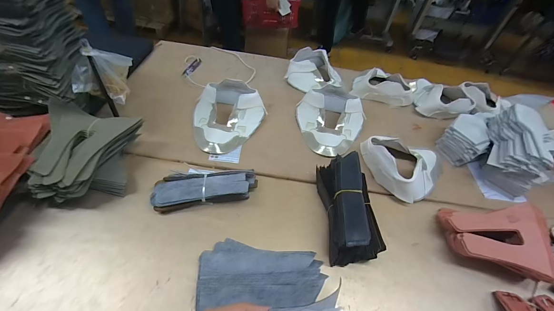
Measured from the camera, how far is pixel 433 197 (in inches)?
26.58

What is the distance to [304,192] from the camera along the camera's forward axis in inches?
23.50

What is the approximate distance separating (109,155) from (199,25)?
6.695 ft

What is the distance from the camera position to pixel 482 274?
0.532 metres

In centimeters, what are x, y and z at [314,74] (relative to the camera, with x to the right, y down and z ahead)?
(11.7, -25.2, 83.7)

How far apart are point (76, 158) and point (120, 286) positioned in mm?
250

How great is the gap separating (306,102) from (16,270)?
679mm

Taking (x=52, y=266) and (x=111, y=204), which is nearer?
(x=52, y=266)

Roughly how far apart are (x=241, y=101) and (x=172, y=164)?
0.231m

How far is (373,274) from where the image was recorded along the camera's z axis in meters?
0.502

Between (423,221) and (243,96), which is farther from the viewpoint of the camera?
(243,96)

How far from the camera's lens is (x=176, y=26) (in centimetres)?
235.9

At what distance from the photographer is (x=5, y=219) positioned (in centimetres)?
47.9

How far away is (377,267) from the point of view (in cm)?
50.9

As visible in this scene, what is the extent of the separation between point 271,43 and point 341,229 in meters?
1.888

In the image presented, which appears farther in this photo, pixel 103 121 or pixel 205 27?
pixel 205 27

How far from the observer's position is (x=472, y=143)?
0.657 metres

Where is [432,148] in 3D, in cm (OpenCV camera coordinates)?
(42.3, -1.9, 73.4)

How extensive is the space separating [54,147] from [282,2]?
5.670 ft

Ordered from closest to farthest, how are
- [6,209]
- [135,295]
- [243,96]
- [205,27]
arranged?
[135,295] → [6,209] → [243,96] → [205,27]

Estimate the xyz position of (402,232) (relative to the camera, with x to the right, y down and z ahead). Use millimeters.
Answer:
(261, 160, 559)

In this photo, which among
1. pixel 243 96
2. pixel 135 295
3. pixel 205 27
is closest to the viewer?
pixel 135 295

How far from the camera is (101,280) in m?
0.444
